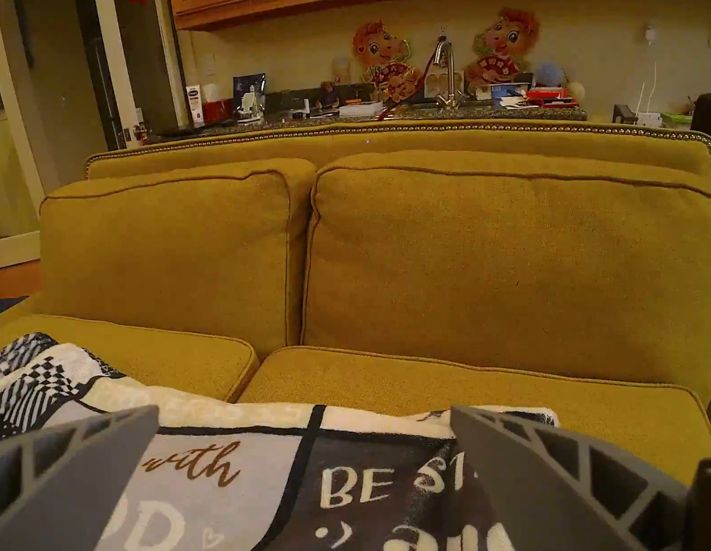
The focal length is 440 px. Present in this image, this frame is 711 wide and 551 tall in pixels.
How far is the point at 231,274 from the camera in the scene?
70.6 centimetres

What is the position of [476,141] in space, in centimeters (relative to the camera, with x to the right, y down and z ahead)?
(21.7, -23.8, 78.6)

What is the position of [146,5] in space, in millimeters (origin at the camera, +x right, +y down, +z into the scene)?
(-1041, -1393, 2015)

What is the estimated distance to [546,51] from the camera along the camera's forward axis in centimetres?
186.7

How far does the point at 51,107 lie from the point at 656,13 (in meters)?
3.96

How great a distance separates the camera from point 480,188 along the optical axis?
2.058 ft

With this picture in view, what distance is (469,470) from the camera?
28.8 cm

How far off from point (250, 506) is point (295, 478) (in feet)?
0.13

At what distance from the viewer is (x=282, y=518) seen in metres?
0.29

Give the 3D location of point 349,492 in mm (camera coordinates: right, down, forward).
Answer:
(-2, 158, 308)

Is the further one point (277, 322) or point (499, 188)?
point (277, 322)

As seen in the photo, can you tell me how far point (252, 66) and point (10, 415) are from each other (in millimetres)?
2259

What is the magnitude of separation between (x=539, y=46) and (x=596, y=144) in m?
1.42

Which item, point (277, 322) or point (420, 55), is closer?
point (277, 322)

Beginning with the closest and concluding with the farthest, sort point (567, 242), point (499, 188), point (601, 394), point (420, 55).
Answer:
point (601, 394), point (567, 242), point (499, 188), point (420, 55)

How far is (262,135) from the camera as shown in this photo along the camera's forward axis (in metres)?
0.93

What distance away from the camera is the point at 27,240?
3.05 meters

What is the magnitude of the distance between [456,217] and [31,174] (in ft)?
11.81

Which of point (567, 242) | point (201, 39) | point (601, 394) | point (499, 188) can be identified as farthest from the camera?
point (201, 39)

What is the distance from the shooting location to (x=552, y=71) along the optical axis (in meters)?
1.79

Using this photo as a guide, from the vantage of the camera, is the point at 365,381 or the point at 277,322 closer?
the point at 365,381

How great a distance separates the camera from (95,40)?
3.08 meters

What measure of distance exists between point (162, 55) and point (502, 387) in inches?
95.20
